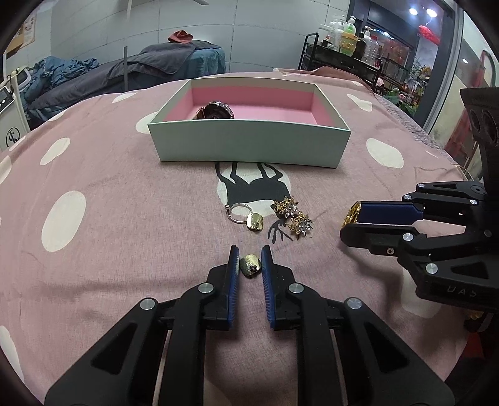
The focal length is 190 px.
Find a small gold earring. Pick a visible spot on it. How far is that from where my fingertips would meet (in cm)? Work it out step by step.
Where the fingertips would meet: pixel (248, 251), depth: about 13.1 cm
Small gold earring: pixel (249, 264), depth: about 12.0 cm
Forward = object depth - fingertip depth = 12.0 - 13.1 = -1.1 cm
Right of the fingertips: about 0.1 cm
Down from the fingertips: about 0.6 cm
Total distance = sqrt(forward^2 + right^2 + down^2) = sqrt((-1.1)^2 + 0.1^2 + 0.6^2) = 1.3 cm
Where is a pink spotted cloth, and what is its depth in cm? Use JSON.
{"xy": [124, 219], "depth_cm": 13.5}
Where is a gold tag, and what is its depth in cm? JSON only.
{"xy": [255, 223], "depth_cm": 14.8}
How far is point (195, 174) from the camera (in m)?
0.181
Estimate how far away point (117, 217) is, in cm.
13.5
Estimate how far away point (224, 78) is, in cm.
24.8
